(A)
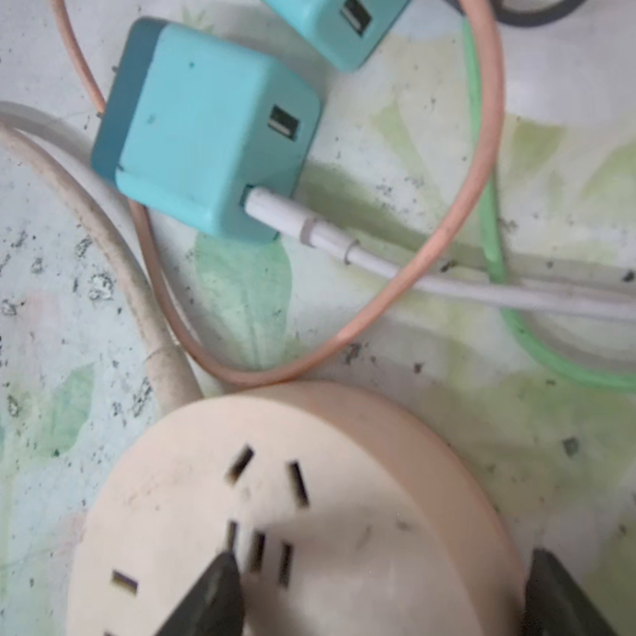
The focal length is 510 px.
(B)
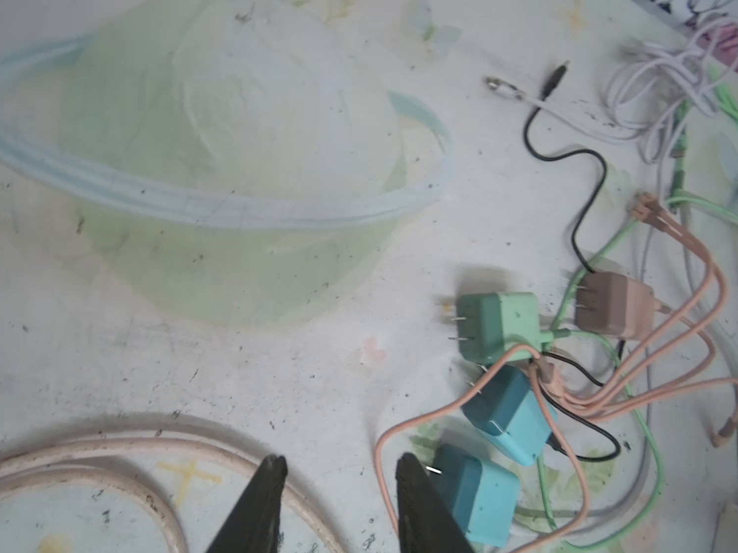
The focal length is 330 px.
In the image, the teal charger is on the right.
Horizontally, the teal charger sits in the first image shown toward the left.
